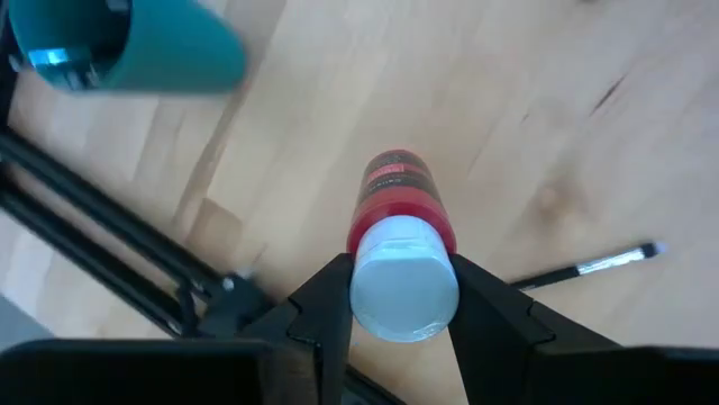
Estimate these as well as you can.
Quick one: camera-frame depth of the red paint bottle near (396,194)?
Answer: 4.5 in
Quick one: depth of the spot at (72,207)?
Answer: 14.5 in
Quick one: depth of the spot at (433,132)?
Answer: 10.6 in
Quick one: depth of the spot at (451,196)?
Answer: 10.8 in
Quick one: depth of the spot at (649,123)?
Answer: 9.2 in
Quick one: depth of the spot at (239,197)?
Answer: 12.6 in
